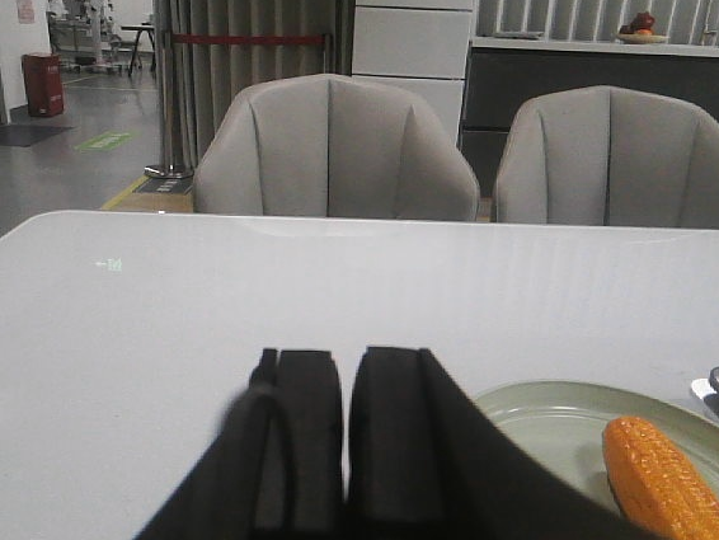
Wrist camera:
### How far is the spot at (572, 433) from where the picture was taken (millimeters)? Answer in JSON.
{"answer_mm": 428}

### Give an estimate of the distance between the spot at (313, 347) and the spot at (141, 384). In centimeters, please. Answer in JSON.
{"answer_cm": 14.1}

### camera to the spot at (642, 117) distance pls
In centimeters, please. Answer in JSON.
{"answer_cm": 117.8}

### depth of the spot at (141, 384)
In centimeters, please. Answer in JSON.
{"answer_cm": 46.5}

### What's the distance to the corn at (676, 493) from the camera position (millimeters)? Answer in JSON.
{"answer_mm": 328}

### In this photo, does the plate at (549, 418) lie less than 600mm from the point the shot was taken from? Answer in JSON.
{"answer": true}

